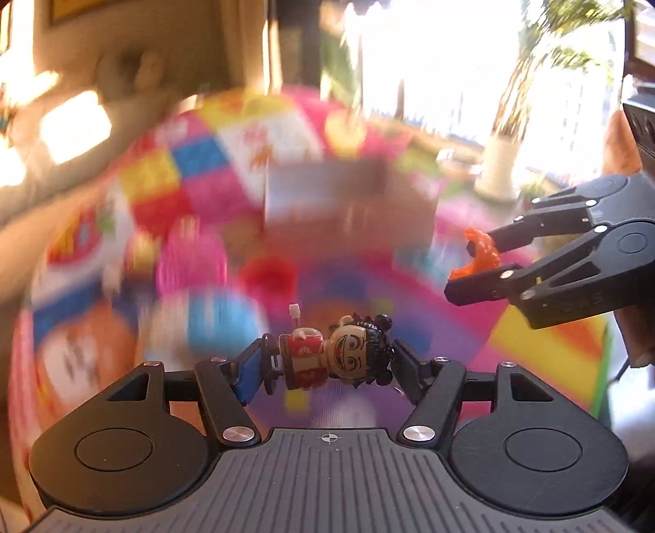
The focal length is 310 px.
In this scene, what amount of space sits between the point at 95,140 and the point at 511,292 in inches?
50.86

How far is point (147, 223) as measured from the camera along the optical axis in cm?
39.4

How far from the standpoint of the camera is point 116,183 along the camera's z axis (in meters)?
0.402

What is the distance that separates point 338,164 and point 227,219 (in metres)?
0.188

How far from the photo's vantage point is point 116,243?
36.1cm

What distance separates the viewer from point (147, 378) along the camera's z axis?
8.2 cm

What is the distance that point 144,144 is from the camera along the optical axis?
474 millimetres

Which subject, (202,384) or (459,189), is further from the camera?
(459,189)

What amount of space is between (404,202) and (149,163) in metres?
0.419

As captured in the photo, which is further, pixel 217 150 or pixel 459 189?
pixel 459 189

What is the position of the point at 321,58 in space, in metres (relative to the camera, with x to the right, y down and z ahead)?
(-0.028, -0.881, 1.057)

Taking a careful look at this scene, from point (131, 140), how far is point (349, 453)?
4.122 ft

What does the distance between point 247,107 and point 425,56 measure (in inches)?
95.29

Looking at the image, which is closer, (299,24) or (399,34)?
(299,24)

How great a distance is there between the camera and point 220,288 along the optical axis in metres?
0.255

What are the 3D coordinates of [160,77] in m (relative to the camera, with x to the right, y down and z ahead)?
(-0.693, -0.796, 0.936)

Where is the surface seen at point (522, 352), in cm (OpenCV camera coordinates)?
(18.2, 7.7, 23.9)

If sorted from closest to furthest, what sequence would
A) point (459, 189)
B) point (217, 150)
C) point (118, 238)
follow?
point (118, 238), point (217, 150), point (459, 189)

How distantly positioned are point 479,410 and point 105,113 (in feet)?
4.363

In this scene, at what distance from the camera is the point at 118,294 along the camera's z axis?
30.6cm

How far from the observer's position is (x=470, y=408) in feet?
0.644

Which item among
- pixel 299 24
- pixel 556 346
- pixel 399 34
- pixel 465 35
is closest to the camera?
pixel 556 346

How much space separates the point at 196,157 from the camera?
18.63 inches
